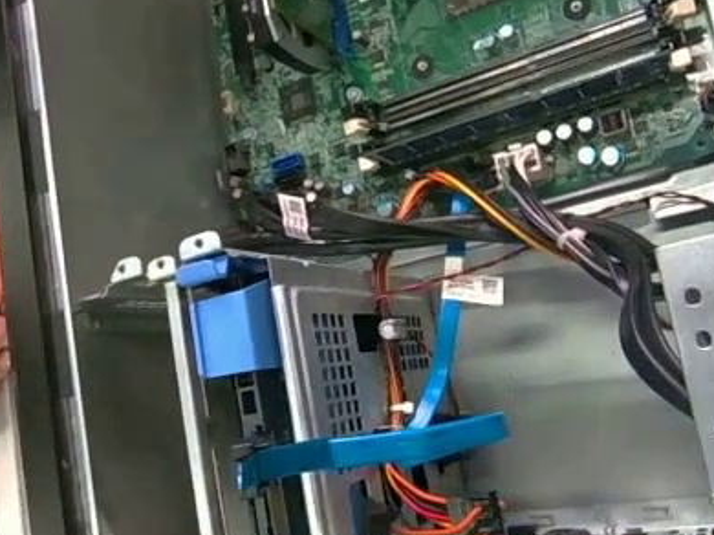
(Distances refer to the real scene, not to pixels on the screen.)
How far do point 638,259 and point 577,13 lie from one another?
0.139m

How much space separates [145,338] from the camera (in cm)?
32.3

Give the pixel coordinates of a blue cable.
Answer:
[383, 446]

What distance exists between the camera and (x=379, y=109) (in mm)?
366

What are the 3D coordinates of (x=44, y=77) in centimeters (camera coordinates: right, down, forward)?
(-11.9, -7.2, 27.3)

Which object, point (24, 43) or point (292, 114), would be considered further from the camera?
point (292, 114)

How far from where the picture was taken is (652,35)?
0.311m

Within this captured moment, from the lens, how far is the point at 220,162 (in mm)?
403

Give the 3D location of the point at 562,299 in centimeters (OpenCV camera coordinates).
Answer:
(9.6, 1.5, 34.5)

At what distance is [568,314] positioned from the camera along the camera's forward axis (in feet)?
1.125

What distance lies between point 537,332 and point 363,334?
0.101 m

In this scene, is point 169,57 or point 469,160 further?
point 169,57

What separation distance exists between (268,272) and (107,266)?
0.075 metres

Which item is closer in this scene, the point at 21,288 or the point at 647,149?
the point at 21,288

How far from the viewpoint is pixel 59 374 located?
25.4 centimetres

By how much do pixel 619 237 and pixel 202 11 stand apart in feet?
0.919

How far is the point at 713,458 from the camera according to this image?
0.549 feet

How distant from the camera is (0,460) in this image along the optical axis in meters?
0.518
